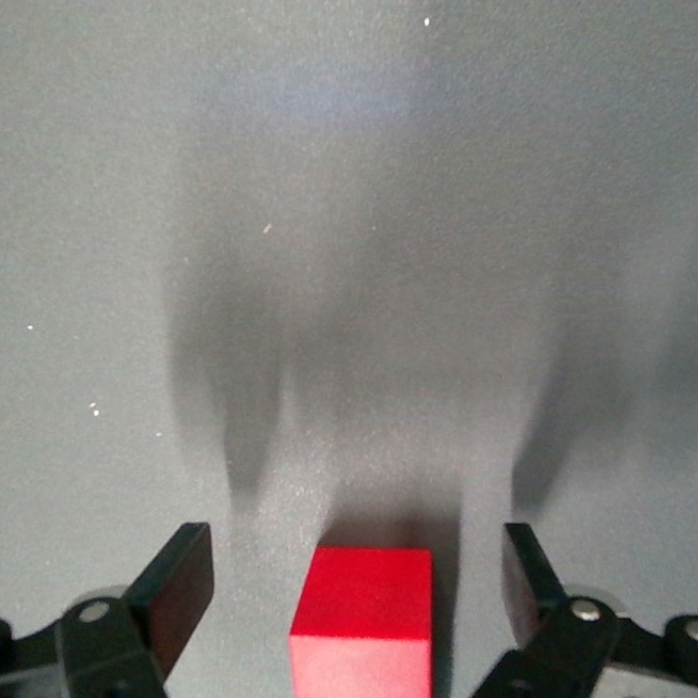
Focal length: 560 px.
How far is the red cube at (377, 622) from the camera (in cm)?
13.7
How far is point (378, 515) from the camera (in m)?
0.163
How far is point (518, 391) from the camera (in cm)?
15.0
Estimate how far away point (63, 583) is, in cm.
17.7
